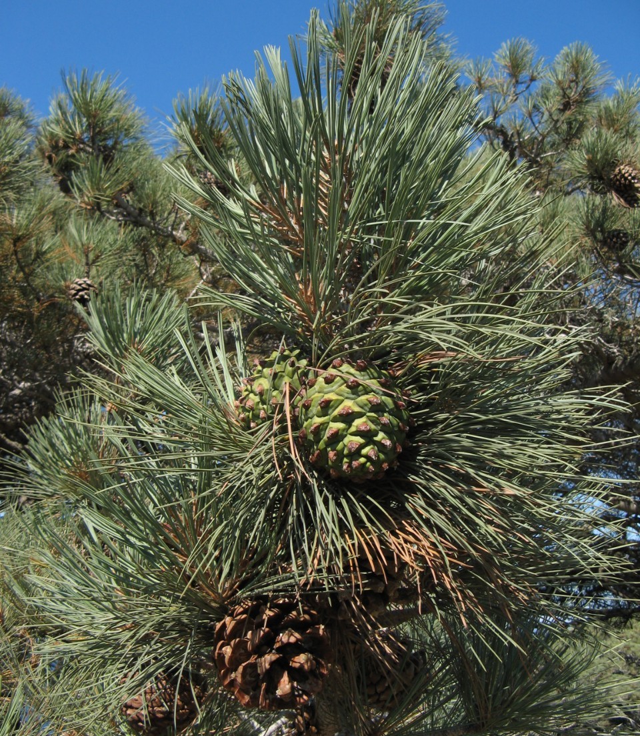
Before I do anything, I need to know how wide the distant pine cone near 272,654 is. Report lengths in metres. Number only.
0.113

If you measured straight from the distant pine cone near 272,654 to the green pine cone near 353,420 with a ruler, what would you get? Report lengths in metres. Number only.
0.243

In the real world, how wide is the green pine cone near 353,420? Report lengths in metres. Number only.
0.100

